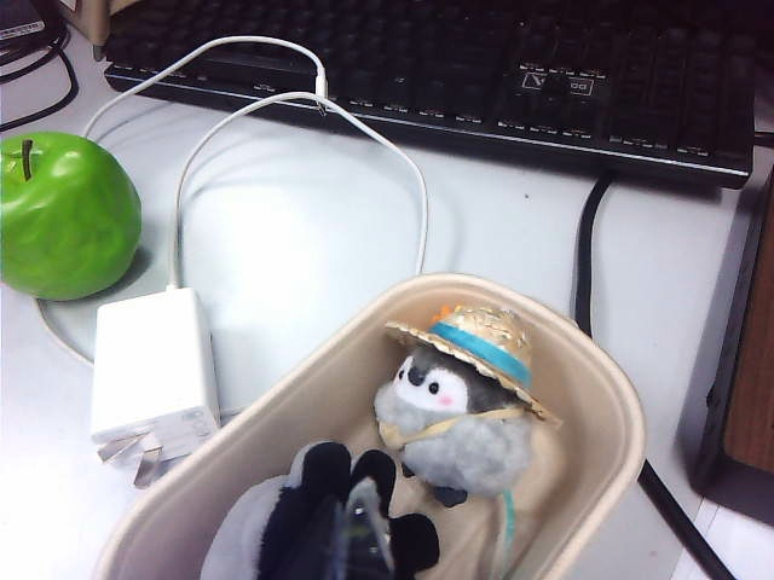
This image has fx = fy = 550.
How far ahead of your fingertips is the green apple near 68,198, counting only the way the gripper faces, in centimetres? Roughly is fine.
Approximately 17 cm.
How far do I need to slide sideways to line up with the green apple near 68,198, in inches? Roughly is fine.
Left: 6 in.
